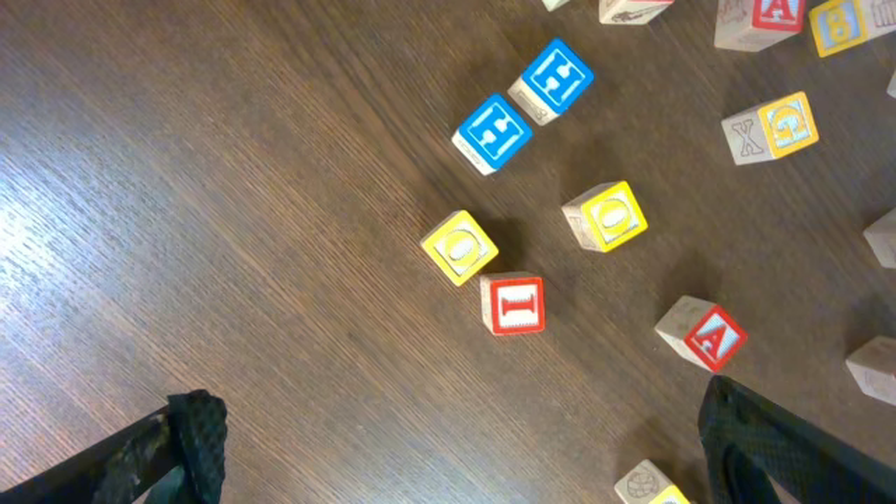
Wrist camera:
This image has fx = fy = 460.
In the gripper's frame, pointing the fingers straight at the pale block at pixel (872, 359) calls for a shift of 278 millimeters to the right and 120 millimeters down.
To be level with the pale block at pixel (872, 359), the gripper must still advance 165 millimeters.
